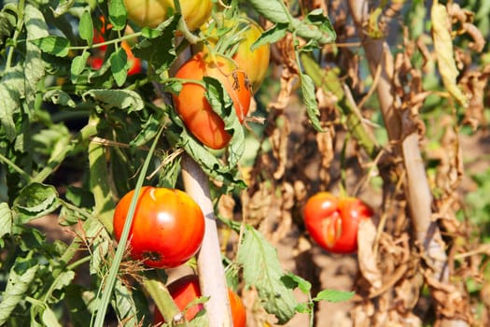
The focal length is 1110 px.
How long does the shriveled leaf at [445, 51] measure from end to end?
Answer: 4.4in.
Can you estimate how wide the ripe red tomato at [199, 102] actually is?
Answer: 2.5in.
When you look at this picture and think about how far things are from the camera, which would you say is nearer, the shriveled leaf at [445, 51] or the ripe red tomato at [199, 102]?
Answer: The ripe red tomato.
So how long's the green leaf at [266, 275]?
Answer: 3.7in.
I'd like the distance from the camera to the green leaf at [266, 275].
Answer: 39.9in.
